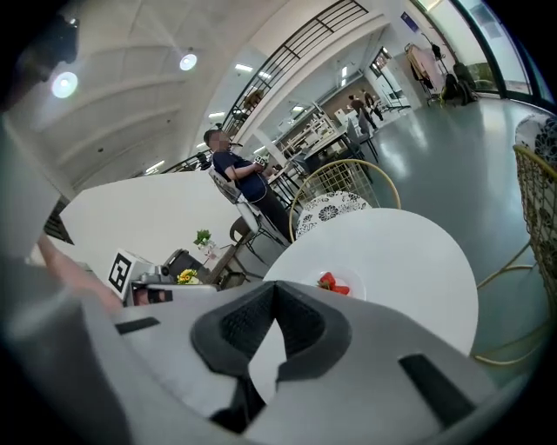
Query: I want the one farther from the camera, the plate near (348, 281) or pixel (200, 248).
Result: Pixel (200, 248)
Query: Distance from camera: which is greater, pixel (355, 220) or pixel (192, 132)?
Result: Pixel (192, 132)
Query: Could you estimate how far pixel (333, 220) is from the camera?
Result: 40.5 centimeters
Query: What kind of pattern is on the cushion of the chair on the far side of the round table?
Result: It has a black-and-white pattern of round, lacy shapes.
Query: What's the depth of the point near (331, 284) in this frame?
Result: 24.1 centimeters
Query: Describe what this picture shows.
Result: A gripper reaches towards a round white table with something red on a plate, in a large bright room with wire chairs, an upper level and a few people in the background.
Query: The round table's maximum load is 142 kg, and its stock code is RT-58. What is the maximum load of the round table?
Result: The round table's maximum load is 142 kg.
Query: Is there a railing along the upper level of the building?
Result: Yes, there is.
